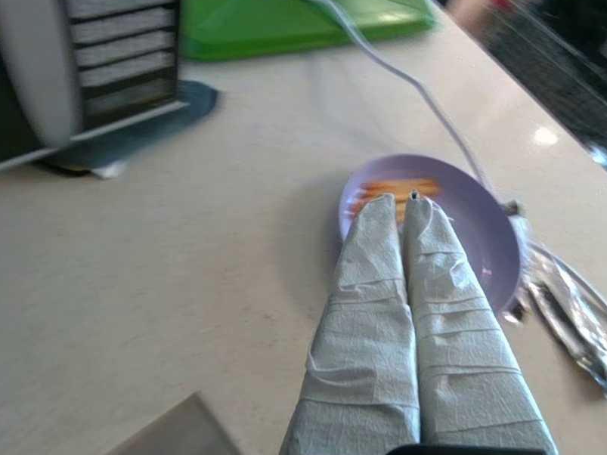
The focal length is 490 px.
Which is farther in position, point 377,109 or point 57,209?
point 377,109

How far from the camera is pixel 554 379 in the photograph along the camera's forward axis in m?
0.461

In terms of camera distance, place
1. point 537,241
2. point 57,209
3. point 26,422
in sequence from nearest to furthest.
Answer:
point 26,422
point 57,209
point 537,241

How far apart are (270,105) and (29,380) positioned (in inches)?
13.35

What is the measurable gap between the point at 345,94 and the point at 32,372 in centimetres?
41.6

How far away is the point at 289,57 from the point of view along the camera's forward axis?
584 mm

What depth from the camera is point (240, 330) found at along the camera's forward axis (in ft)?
1.306

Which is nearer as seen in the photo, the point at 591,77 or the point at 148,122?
the point at 148,122

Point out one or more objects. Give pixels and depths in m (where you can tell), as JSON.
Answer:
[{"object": "white cable", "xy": [407, 79]}, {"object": "foil-like wrapper", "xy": [574, 320], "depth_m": 0.496}, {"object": "plate", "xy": [469, 226], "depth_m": 0.522}]

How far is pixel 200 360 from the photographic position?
0.376 meters

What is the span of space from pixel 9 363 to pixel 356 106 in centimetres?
41.6

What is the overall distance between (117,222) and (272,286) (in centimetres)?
13.9

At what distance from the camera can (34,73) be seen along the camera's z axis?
1.085 feet

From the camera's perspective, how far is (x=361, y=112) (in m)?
0.569

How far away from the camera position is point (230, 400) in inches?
14.45

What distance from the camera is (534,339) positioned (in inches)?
18.86

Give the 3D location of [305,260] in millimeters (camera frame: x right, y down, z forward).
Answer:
(2, 31, 454)

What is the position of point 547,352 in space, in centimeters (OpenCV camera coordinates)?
(25.0, 12.8, 47.6)
